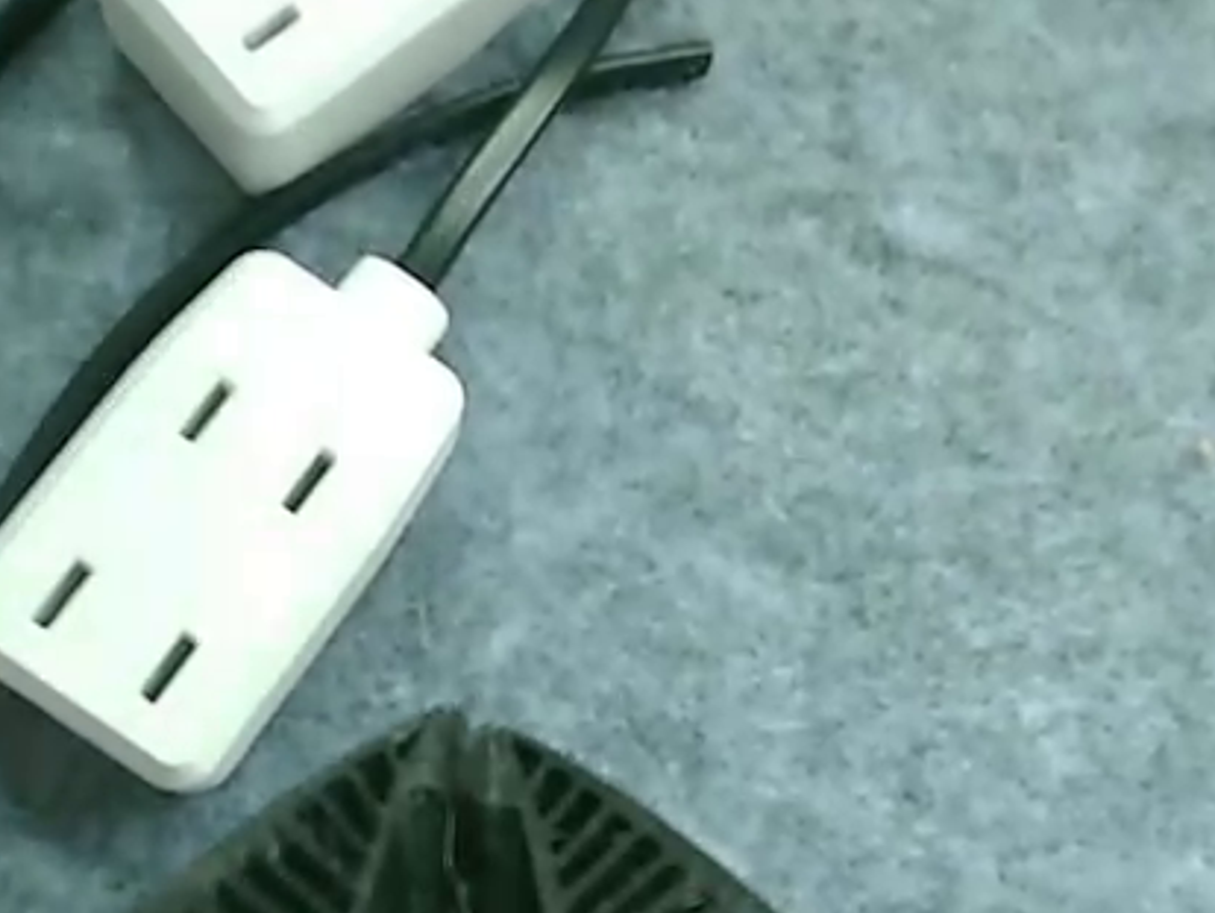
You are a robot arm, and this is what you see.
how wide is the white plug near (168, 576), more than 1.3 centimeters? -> yes
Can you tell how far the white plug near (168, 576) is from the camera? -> 12.3 centimeters
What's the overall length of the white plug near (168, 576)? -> 5.7 centimeters
